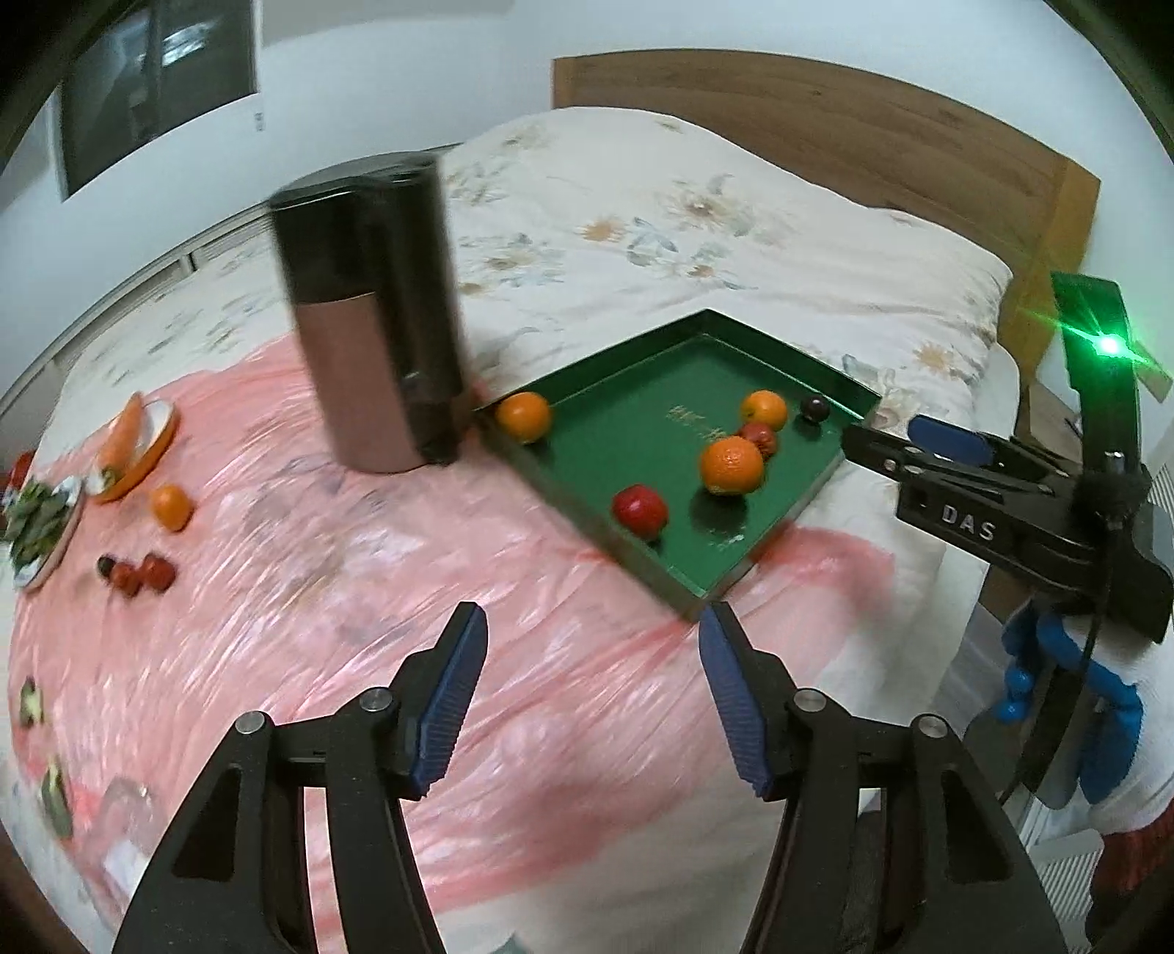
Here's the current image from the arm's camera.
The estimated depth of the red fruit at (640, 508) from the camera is 10.4 inches.
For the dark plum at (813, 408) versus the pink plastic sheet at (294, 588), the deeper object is the dark plum.
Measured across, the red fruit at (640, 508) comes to 1.4 inches.
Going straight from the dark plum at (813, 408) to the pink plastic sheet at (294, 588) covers 17.0 inches.
